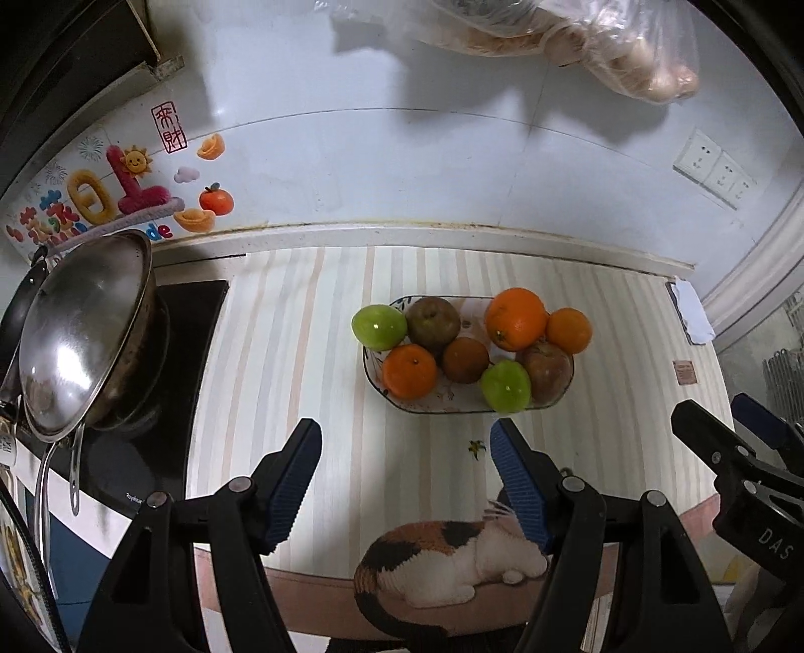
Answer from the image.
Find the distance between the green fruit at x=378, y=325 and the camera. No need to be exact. around 13 inches
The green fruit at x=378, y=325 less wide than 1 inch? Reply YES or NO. NO
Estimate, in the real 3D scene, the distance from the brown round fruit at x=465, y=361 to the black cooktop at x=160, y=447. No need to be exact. around 17 inches
